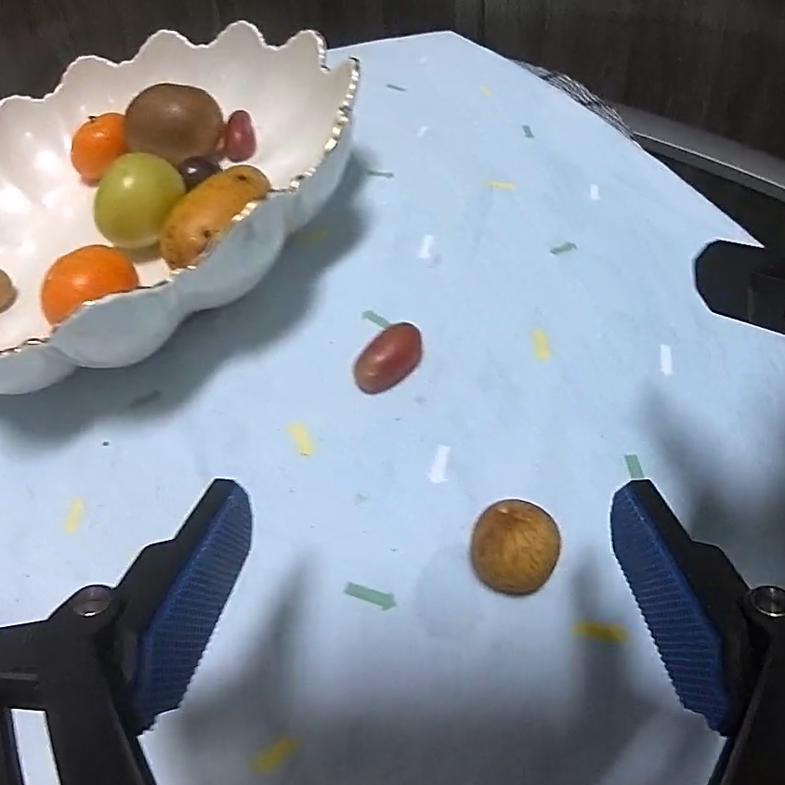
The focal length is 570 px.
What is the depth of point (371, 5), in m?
0.509
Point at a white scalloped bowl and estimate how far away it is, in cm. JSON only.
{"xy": [6, 201], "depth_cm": 28.4}
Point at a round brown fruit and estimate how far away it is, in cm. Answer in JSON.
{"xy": [516, 541], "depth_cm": 14.5}
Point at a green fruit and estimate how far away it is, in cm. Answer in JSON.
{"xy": [139, 189], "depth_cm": 23.5}
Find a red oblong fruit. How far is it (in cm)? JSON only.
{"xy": [392, 356], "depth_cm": 20.6}
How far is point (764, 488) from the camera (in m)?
0.167
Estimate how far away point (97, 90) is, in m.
0.317
